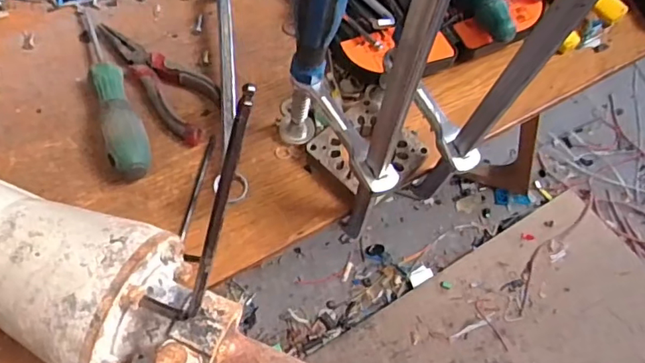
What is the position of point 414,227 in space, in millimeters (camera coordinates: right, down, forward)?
(212, 105, 1197)

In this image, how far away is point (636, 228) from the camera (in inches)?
45.84

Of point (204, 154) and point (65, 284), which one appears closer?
point (65, 284)

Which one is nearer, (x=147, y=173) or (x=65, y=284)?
(x=65, y=284)

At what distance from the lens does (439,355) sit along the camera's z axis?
1.02m

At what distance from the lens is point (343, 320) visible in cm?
108.3

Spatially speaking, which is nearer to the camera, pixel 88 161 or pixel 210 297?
pixel 210 297

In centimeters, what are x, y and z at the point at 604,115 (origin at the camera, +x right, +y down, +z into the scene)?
(71.7, -16.8, 132.0)

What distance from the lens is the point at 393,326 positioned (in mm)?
1059

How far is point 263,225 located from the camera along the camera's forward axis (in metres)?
0.41

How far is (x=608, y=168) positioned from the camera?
1237mm

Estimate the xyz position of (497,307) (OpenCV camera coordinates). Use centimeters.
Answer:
(35.7, 25.7, 106.2)

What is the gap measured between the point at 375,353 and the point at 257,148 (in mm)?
712

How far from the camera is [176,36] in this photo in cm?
48.8

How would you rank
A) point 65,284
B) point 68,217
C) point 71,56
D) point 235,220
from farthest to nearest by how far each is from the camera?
point 71,56 > point 235,220 > point 68,217 > point 65,284

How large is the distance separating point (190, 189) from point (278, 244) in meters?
0.08

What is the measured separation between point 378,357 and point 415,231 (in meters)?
0.31

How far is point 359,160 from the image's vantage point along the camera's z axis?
0.35 metres

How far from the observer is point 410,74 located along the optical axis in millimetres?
255

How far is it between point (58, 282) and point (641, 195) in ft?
4.14

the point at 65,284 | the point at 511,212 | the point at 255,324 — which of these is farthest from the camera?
the point at 511,212

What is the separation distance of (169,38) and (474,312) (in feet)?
2.73

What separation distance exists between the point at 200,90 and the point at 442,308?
790 millimetres
